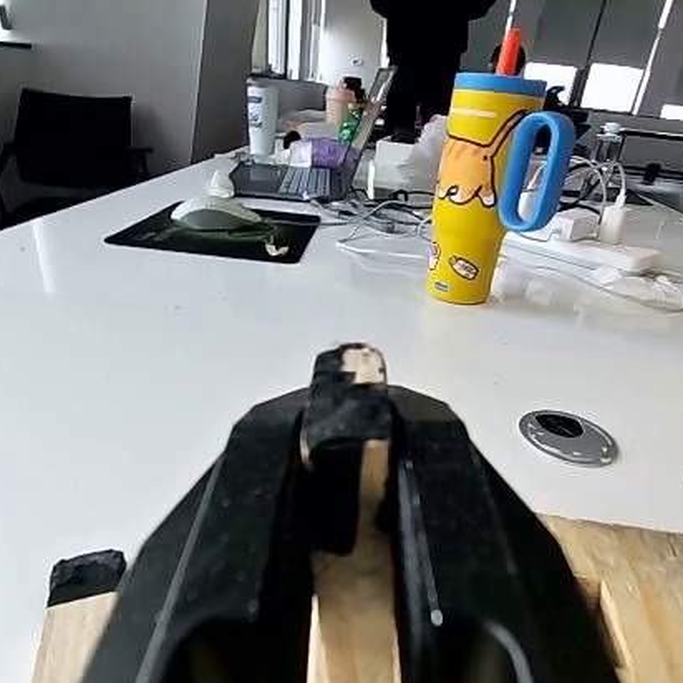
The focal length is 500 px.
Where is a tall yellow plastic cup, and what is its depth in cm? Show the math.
Position in the image: (494, 120)
Edge pixels: (437, 181), (558, 203)
Apparent size = sqrt((558 - 437)^2 + (203 - 181)^2) = 123 px
True size ≈ 10.9 cm
Depth = focal length * true size / apparent size = 500 * 10.9 / 123 = 44.3 cm
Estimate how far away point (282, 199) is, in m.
0.855
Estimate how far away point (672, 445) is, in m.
0.293
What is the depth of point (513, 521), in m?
0.062
